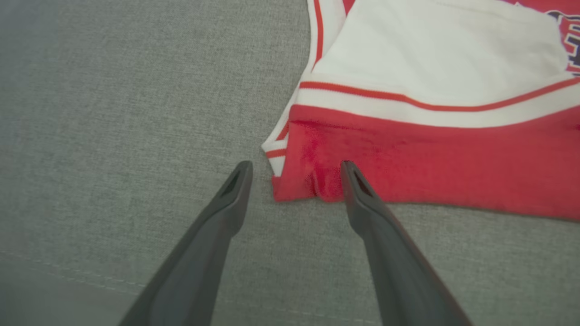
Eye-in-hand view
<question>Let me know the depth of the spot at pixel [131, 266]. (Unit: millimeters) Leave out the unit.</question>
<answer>111</answer>
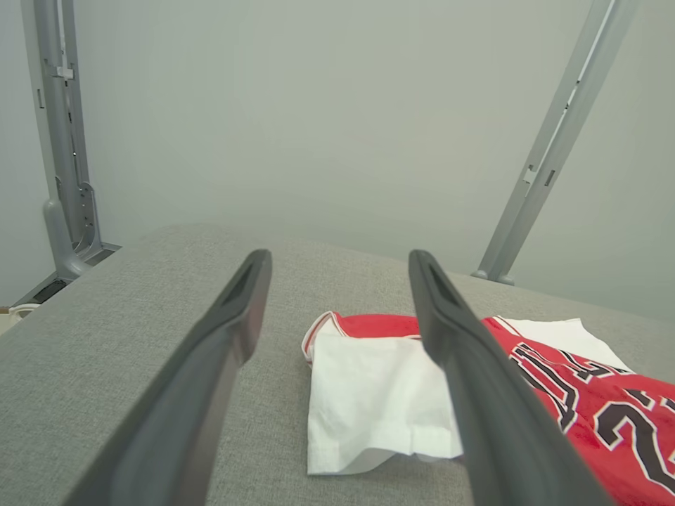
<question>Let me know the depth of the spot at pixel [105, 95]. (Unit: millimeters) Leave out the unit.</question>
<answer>703</answer>
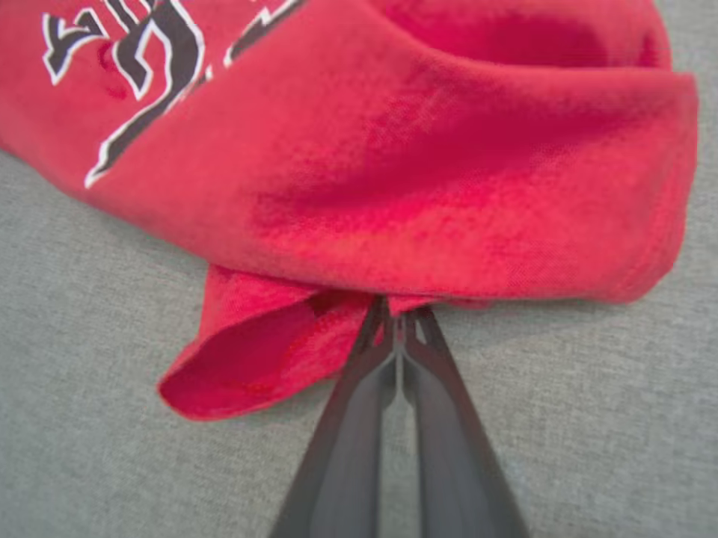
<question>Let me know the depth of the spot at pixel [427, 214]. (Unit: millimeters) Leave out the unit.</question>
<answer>91</answer>
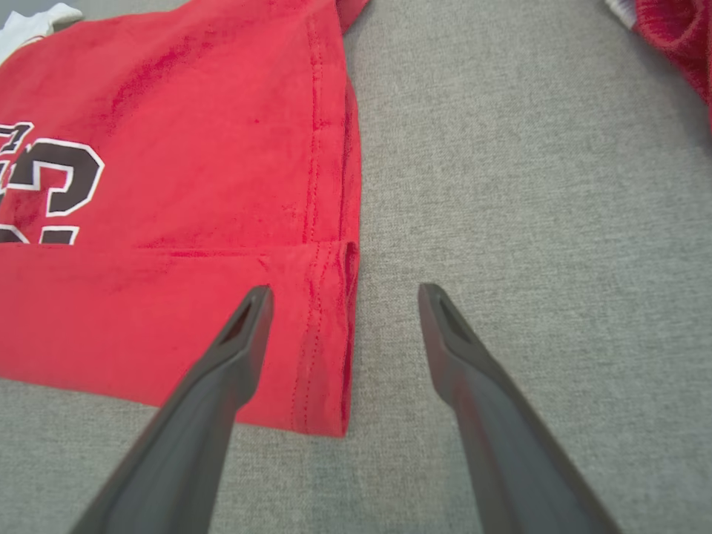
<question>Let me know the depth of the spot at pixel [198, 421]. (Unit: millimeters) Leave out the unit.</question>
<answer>66</answer>
